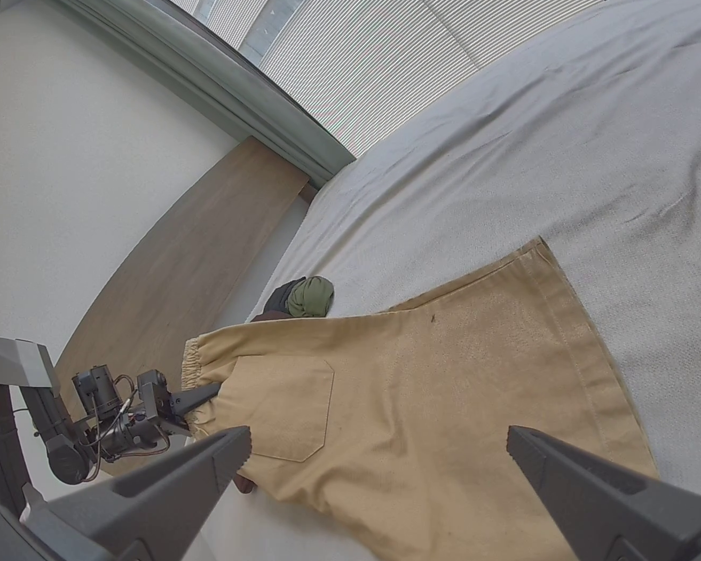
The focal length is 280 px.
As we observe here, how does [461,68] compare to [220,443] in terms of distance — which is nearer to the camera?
[220,443]

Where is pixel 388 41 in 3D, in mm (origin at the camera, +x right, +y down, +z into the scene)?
(135, -985, 924)

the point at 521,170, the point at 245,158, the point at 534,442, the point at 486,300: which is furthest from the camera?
the point at 245,158

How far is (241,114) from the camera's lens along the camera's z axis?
3.934ft

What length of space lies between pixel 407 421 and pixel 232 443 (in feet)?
0.672

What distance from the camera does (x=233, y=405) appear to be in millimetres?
305

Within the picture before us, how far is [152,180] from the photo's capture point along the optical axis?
1009 millimetres

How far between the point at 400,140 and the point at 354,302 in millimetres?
702

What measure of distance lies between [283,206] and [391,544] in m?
1.317

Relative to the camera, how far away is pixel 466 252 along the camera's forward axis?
31.9cm

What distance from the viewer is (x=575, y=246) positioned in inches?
7.97

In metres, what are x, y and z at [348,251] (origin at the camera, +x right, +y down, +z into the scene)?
(-0.005, -0.065, 0.614)

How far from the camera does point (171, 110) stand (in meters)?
1.154

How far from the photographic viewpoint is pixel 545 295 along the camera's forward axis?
0.201 m

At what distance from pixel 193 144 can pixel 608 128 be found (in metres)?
1.515

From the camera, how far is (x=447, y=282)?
0.317 meters

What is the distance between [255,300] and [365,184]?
24.49 inches

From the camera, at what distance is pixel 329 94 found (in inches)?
46.10

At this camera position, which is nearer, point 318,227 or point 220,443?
point 220,443

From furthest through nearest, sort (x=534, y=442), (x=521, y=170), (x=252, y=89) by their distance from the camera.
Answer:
(x=252, y=89), (x=521, y=170), (x=534, y=442)

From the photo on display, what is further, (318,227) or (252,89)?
(252,89)

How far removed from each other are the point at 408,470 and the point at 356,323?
0.589 feet

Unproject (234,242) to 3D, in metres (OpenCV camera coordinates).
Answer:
(-0.475, -0.158, 1.098)
